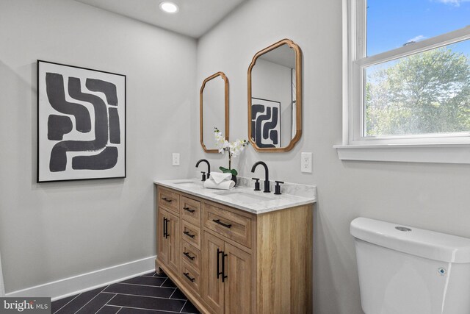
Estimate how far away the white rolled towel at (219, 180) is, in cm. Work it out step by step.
Edges: (203, 182), (235, 184)
Real size ~ 25.8 cm
Size in pixels = sqrt((235 - 203)**2 + (184 - 182)**2) = 32 px
Focal length ~ 250 px
Depth = focal length * real size / size in pixels = 250 * 25.8 / 32 = 201.6 cm
